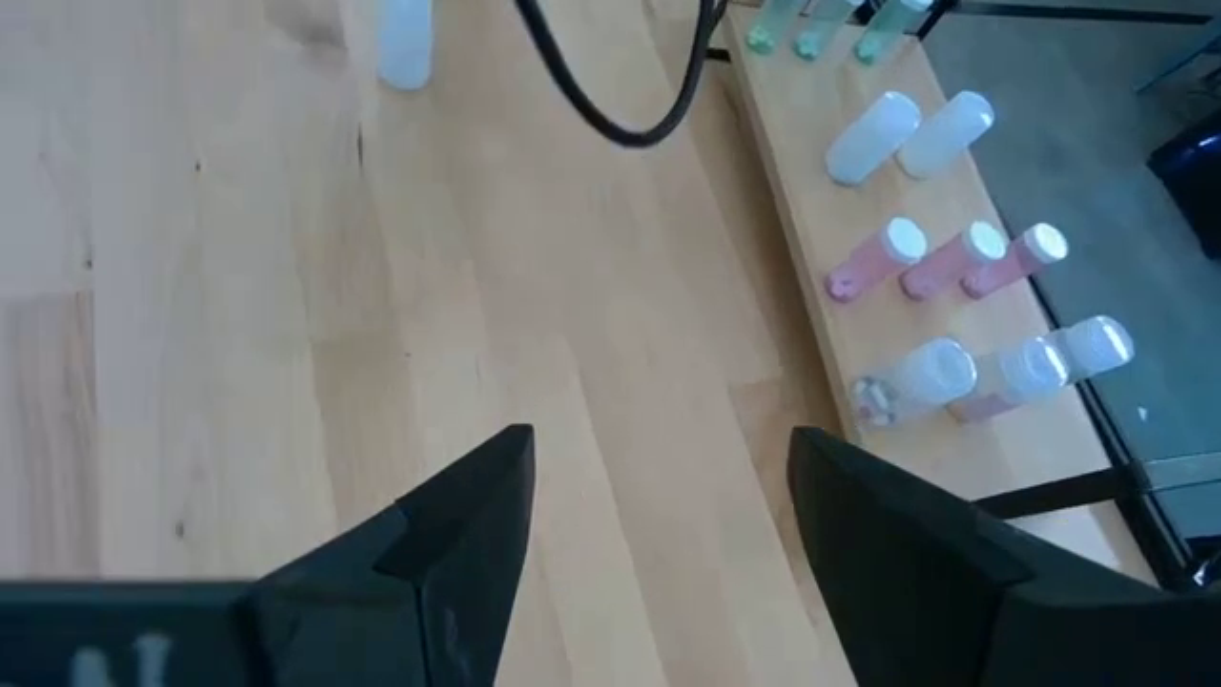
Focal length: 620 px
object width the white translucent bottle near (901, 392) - 3.1 cm
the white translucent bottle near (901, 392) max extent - 7.0 cm
